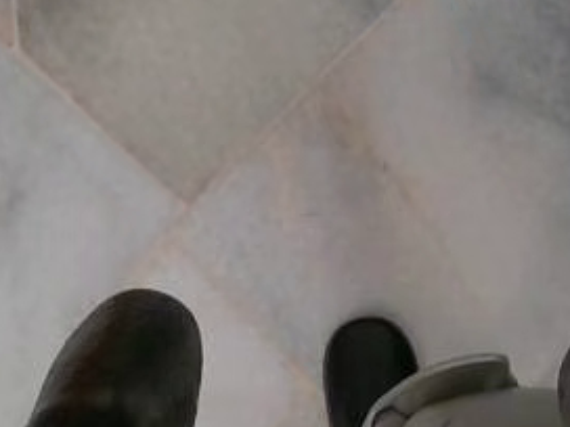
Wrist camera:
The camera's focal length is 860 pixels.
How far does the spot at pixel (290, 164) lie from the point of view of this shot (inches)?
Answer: 24.9 inches.
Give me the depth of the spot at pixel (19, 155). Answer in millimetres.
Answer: 644 millimetres.
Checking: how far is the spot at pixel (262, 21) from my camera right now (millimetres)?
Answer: 640 millimetres.
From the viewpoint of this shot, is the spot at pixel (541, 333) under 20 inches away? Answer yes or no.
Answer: No.
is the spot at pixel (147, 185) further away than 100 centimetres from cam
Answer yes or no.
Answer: No.
